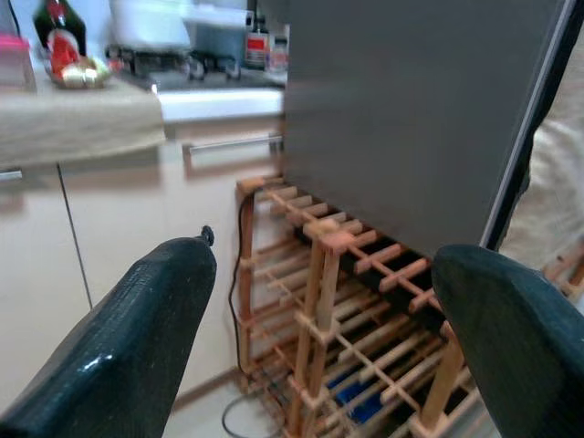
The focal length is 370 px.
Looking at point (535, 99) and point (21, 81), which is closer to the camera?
point (535, 99)

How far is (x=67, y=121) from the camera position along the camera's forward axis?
1.599 ft

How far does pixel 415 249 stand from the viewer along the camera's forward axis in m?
0.539

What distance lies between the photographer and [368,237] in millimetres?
574

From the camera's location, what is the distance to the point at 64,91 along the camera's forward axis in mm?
530

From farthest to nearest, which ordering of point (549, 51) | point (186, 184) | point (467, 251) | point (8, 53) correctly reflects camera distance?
point (186, 184) → point (8, 53) → point (549, 51) → point (467, 251)

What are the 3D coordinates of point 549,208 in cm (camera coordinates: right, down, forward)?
(29.8, -1.4, 42.9)

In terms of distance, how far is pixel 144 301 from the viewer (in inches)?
2.56

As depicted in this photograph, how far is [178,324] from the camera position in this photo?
7.5cm

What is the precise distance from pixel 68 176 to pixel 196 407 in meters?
0.682

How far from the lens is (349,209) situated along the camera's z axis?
2.081 ft

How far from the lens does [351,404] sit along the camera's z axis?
72.1 cm

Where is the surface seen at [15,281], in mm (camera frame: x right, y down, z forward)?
(-420, 92, 555)

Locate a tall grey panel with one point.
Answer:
[411,119]

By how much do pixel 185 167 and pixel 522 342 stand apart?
0.631 m

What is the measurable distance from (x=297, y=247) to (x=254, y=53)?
538 mm

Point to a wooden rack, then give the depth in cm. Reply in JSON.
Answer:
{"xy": [337, 310], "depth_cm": 63.6}

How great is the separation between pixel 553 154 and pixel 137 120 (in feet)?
1.731

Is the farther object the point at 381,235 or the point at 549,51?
the point at 381,235
